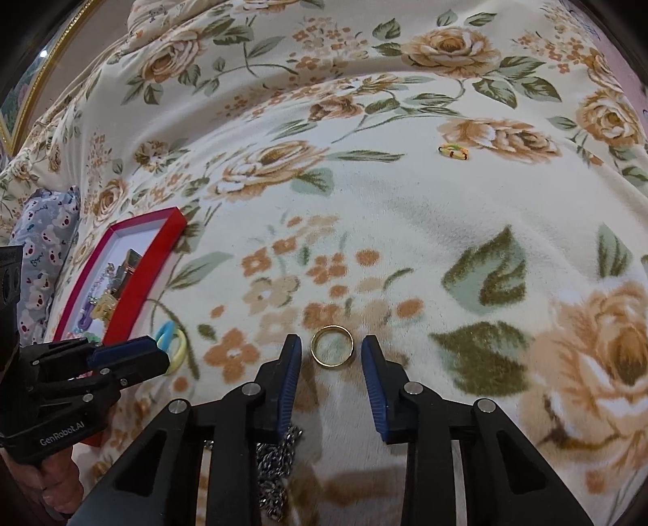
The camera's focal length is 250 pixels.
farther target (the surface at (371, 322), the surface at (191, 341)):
surface at (191, 341)
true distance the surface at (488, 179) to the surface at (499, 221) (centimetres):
5
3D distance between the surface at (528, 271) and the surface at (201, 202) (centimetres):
33
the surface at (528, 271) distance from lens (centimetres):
11
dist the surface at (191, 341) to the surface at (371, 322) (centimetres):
13
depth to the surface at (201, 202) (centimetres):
27
